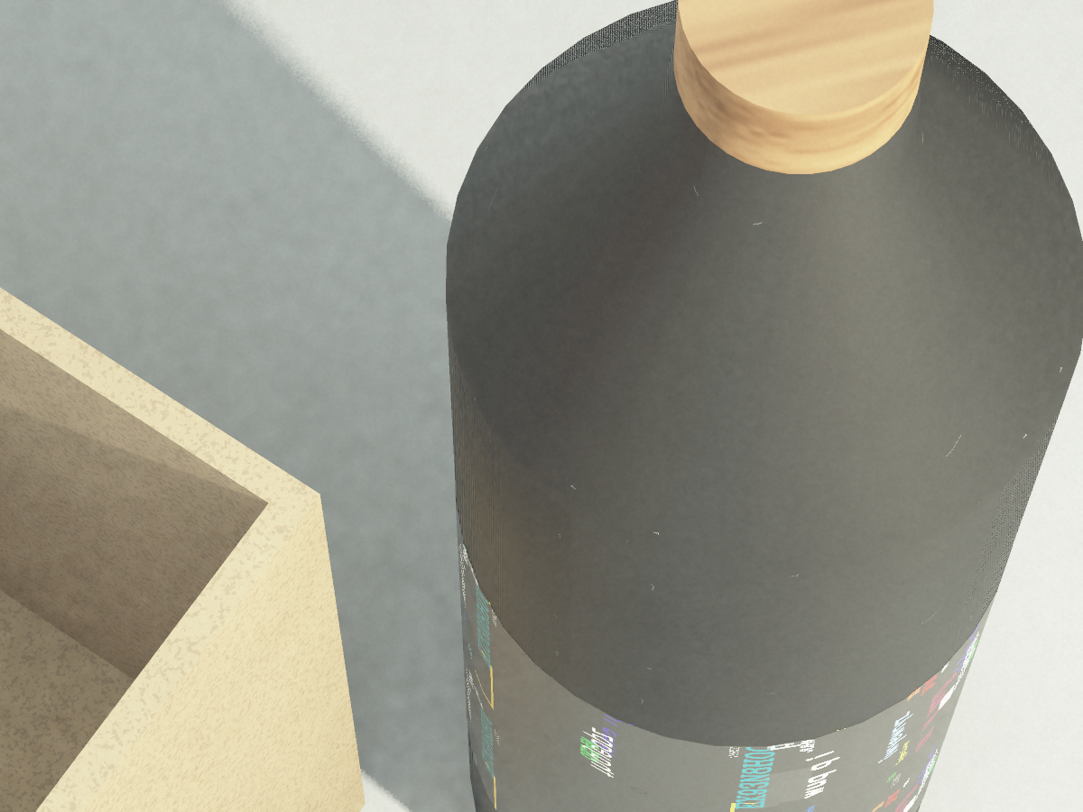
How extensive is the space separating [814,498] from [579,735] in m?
0.112

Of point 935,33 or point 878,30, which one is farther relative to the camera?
point 935,33

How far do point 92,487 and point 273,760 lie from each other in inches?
2.22

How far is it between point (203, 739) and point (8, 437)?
0.074 m

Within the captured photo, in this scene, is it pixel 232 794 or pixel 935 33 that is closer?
pixel 232 794

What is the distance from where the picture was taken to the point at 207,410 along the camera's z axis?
0.751 m

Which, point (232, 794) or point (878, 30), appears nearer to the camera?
point (878, 30)

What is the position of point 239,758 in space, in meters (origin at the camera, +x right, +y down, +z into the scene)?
(-0.050, 0.058, 0.611)

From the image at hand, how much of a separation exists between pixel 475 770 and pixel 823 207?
0.259m

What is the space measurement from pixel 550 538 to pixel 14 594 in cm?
24.1

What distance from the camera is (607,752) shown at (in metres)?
0.583

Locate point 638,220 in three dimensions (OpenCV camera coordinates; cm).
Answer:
(1.2, -2.3, 46.6)

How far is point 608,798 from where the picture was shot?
23.87 inches

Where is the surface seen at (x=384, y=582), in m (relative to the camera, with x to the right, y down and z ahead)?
(-0.031, 0.035, 0.738)

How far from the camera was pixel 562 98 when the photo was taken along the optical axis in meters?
0.493

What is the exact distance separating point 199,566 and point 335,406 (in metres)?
0.135

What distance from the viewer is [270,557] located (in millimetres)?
559

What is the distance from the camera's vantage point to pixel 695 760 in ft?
1.878

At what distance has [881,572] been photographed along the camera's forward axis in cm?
49.9

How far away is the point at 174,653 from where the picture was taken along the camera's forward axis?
55.3 cm

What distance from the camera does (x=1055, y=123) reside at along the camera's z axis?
0.776 meters

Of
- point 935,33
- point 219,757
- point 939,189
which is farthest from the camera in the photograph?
point 935,33

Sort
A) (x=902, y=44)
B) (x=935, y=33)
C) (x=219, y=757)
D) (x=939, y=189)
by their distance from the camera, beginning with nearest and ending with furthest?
(x=902, y=44) < (x=939, y=189) < (x=219, y=757) < (x=935, y=33)
